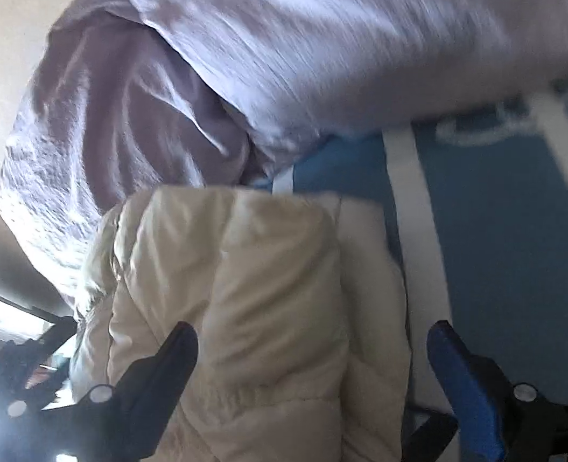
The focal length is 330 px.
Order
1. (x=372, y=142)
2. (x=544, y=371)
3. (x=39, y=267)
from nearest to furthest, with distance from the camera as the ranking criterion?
1. (x=544, y=371)
2. (x=372, y=142)
3. (x=39, y=267)

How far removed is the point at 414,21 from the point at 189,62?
206 millimetres

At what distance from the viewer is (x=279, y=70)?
9.80 inches

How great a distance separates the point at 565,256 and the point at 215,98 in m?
0.34

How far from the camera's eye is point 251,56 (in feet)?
0.80

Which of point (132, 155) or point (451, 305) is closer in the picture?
point (451, 305)

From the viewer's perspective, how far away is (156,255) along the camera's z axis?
193 mm

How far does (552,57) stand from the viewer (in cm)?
17.2

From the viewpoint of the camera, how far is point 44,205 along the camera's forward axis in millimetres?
411

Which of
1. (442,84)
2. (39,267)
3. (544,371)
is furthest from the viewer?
(39,267)

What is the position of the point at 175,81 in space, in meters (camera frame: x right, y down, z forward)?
(-0.117, -0.157, 0.311)

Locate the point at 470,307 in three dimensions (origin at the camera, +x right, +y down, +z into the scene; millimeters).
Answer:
(119, 49, 184)

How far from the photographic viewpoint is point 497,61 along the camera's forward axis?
19.7 centimetres

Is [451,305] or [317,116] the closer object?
[451,305]

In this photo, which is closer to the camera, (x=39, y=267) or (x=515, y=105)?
(x=515, y=105)

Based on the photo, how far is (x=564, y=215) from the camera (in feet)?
0.52

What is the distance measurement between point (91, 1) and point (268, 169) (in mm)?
300

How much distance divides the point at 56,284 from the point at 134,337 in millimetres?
558

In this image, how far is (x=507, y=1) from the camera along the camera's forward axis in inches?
6.13

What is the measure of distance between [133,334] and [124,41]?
1.029ft

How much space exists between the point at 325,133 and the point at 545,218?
211mm

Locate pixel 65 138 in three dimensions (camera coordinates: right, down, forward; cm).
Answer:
(-28.1, -11.7, 34.3)

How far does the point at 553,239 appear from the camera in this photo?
0.16 meters
